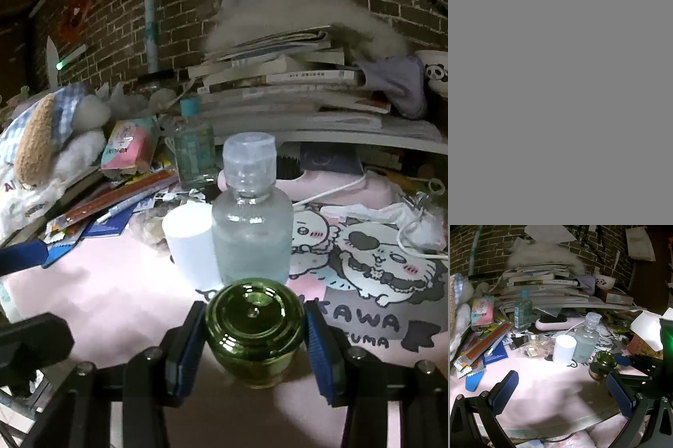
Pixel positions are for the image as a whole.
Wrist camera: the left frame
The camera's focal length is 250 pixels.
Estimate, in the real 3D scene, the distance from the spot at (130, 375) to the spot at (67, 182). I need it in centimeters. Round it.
They're about 29cm apart.

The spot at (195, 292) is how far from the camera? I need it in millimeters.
Around 176mm.

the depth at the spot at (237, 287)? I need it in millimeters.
That's 113mm.

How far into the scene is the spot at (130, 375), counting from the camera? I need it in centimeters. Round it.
It's 6cm away.

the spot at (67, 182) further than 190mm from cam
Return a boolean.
true

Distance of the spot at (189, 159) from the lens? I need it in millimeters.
It's roughly 291mm from the lens.

